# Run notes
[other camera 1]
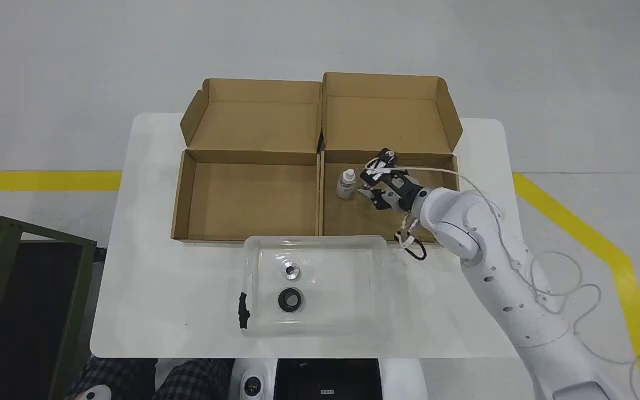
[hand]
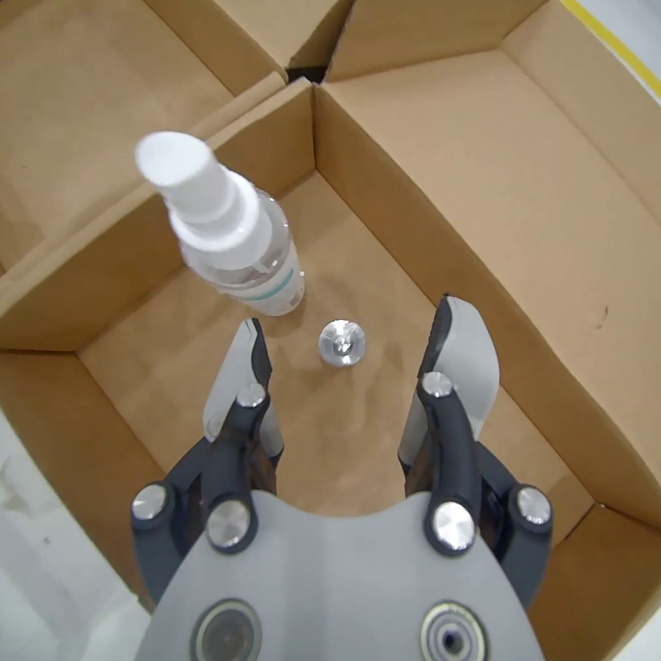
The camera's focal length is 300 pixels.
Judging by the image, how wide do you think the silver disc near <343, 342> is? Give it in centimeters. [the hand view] 3.1 cm
